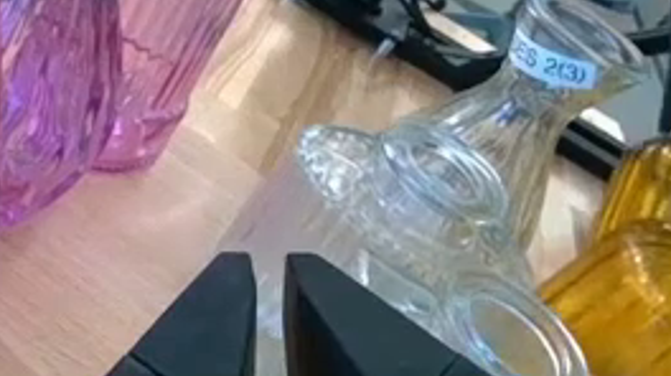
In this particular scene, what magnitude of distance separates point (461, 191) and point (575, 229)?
612 mm

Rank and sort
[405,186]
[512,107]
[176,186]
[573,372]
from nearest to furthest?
[573,372] < [405,186] < [512,107] < [176,186]

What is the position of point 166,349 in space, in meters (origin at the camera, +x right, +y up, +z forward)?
(-0.016, -0.015, 0.075)

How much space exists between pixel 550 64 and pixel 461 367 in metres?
0.162

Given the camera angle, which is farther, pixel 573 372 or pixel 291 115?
pixel 291 115

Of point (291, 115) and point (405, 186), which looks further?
point (291, 115)

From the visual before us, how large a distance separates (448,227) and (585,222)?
648mm

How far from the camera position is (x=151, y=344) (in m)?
0.076

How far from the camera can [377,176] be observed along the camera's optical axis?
0.615 ft

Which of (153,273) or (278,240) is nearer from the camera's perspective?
(278,240)

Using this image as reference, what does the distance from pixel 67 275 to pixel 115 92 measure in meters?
0.052

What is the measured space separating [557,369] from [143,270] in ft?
0.413

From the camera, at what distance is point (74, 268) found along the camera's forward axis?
0.222m

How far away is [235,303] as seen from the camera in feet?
0.283

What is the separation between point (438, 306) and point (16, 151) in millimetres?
107

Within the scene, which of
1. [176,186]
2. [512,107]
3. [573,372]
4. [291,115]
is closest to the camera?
[573,372]

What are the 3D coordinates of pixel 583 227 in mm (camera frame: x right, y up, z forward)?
(217, -34, 785)

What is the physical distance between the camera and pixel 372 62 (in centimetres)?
81.0

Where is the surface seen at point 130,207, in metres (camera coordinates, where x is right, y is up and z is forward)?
(-0.064, -0.006, 0.253)

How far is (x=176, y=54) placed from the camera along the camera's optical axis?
24.2 centimetres

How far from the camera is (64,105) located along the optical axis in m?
0.197

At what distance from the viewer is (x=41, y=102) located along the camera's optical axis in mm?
192

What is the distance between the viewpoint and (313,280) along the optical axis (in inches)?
3.78
